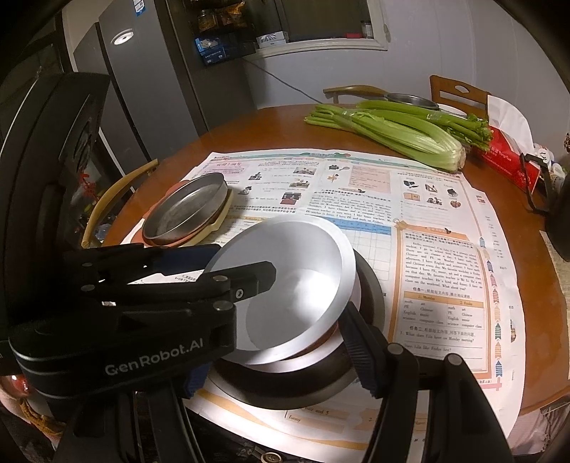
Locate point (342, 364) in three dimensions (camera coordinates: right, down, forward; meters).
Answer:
(0.037, 0.071, 0.117)

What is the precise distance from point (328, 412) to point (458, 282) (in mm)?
175

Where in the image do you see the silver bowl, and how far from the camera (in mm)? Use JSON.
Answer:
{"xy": [295, 277], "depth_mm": 168}

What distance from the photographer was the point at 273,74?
1.110 metres

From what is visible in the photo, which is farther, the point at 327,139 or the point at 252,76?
the point at 252,76

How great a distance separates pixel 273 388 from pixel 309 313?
0.057 m

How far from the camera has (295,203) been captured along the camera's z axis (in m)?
0.287

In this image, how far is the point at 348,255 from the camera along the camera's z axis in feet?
0.387

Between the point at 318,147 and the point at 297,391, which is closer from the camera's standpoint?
the point at 297,391

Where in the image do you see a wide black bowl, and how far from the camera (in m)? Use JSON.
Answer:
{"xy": [369, 302], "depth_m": 0.143}

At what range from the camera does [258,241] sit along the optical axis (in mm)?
167

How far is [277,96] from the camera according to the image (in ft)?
4.084

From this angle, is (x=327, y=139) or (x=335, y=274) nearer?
(x=335, y=274)

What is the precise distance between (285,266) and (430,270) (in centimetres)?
14.9

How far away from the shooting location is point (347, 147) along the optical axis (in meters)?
0.381

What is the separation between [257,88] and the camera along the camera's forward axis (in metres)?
1.215

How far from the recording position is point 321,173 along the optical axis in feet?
1.072

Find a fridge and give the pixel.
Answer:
[141,71]

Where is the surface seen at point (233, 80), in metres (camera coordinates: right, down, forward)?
(-0.303, -1.040, 1.030)

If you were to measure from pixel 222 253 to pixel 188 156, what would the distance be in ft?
1.600
